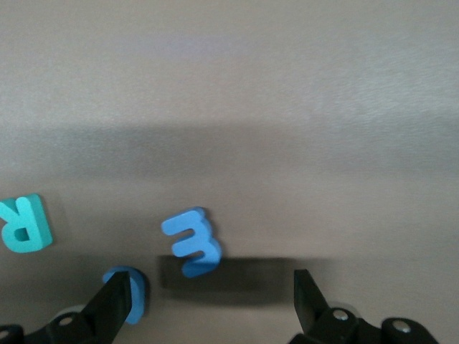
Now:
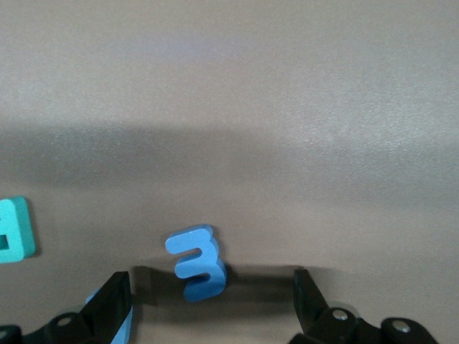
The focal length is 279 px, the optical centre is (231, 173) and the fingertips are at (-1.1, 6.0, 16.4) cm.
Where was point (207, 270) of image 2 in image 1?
[202, 248]
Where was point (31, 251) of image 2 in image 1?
[49, 241]
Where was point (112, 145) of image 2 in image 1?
[107, 141]
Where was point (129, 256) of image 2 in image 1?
[133, 241]
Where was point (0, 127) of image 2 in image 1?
[11, 134]
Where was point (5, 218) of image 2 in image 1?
[23, 214]
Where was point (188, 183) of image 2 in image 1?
[178, 170]
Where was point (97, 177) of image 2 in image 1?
[97, 171]
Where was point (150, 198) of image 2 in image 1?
[145, 187]
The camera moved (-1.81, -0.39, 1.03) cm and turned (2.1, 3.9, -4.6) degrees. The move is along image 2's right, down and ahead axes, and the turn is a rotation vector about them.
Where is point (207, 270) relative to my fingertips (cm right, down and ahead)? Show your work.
Same point in image 1: (202, 248)
Lens distortion: small
Without the rotation = (202, 248) rotated by (-2.1, -3.9, 4.6) degrees = (176, 257)
Parallax in x = 176 - 207 = -31 px
Pixels from centre = 176 - 231 = -55 px
Depth = (focal length * move right - pixels from centre * move ahead) / parallax = (279 * (-1.81) - (-55) * 1.03) / (-31) = (-504.99 - (-56.65)) / (-31) = -448.34 / (-31) = 14.5 cm
Right of the camera = (x - centre x) * depth / focal length = (207 - 231) * 14.5 / 279 = -1.2 cm
Down from the camera = (y - centre y) * depth / focal length = (270 - 173) * 14.5 / 279 = 5.0 cm
From the fingertips = (right, down, depth) - fingertips = (-1.2, 5.0, 14.5) - (-1.1, 6.0, 16.4) = (-0.1, -1.0, -1.9) cm
Between the fingers? maybe
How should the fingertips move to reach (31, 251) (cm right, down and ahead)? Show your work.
Same point in image 1: (49, 241)
Lens distortion: small
Without the rotation = (49, 241) rotated by (-2.1, -3.9, 4.6) degrees = (13, 239)
Parallax in x = 13 - 31 = -18 px
Pixels from centre = 13 - 231 = -218 px
Depth = (focal length * move right - pixels from centre * move ahead) / parallax = (279 * (-1.81) - (-218) * 1.03) / (-18) = (-504.99 - (-224.54)) / (-18) = -280.45 / (-18) = 15.6 cm
Right of the camera = (x - centre x) * depth / focal length = (31 - 231) * 15.6 / 279 = -11.2 cm
Down from the camera = (y - centre y) * depth / focal length = (251 - 173) * 15.6 / 279 = 4.4 cm
From the fingertips = (right, down, depth) - fingertips = (-11.2, 4.4, 15.6) - (-1.1, 6.0, 16.4) = (-10.1, -1.6, -0.8) cm
Between the fingers? no
